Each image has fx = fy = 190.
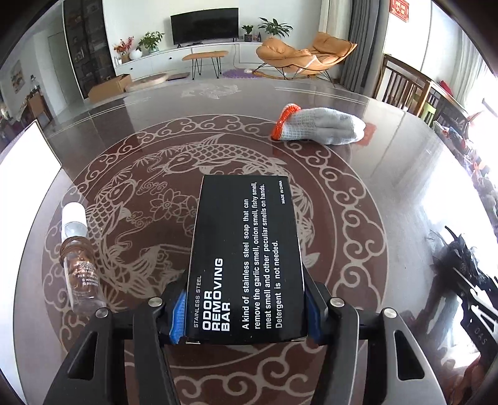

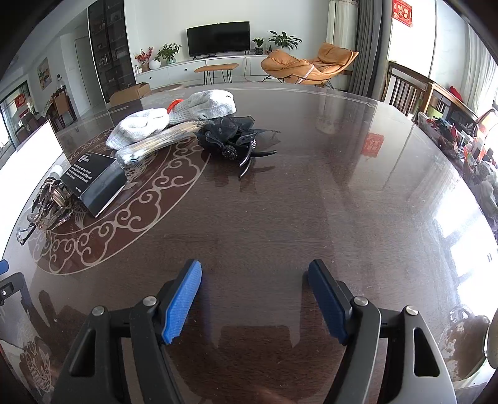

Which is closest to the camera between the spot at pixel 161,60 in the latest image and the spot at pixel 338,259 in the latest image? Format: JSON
{"estimate": "spot at pixel 338,259 in the latest image"}
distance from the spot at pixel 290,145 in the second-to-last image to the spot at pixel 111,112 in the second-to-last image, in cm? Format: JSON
{"estimate_cm": 36.8}
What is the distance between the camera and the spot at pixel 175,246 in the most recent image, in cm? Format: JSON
{"estimate_cm": 13.2}
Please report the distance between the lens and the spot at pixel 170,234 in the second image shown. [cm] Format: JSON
{"estimate_cm": 13.9}
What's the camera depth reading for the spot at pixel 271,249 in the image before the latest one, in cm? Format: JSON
{"estimate_cm": 9.7}
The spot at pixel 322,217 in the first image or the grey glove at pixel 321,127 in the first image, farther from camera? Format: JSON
{"estimate": "grey glove at pixel 321,127 in the first image"}
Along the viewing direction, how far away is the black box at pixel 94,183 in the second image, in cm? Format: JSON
{"estimate_cm": 13.4}
